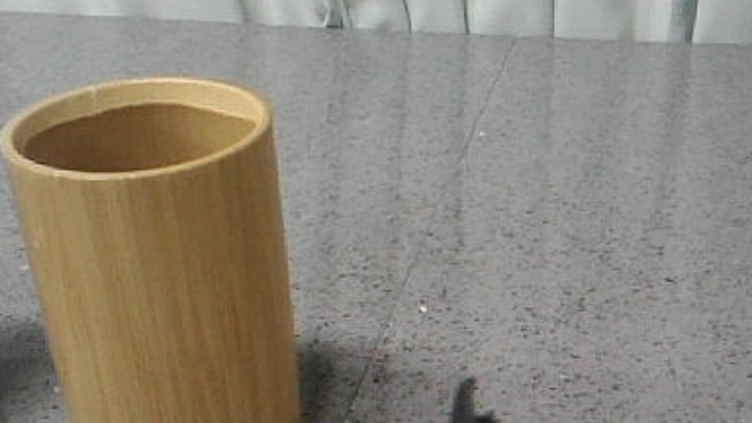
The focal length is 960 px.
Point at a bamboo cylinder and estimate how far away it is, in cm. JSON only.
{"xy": [169, 298], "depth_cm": 28.9}
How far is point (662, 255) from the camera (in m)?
0.476
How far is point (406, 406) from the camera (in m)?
0.380
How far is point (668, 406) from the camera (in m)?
0.376
